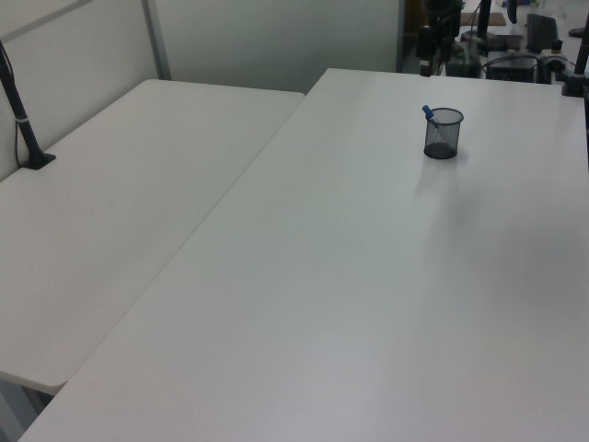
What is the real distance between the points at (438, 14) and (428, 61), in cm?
8.7
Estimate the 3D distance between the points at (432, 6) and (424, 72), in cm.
12.2
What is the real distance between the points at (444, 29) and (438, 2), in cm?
5.8
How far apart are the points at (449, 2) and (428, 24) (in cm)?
5.4
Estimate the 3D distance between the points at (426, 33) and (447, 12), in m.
0.055
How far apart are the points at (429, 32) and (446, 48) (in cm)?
13.1
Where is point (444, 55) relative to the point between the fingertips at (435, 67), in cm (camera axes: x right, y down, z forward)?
2.4, -3.1, 2.1
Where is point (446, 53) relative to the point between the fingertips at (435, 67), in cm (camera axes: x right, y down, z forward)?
2.7, -3.3, 1.6
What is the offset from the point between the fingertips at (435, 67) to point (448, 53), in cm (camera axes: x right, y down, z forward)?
3.0, -3.2, 1.4
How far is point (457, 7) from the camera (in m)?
1.054
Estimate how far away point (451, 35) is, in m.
1.128
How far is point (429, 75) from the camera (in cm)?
111.6
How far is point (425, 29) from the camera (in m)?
1.053
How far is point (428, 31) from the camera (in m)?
1.051
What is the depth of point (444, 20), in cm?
108.4
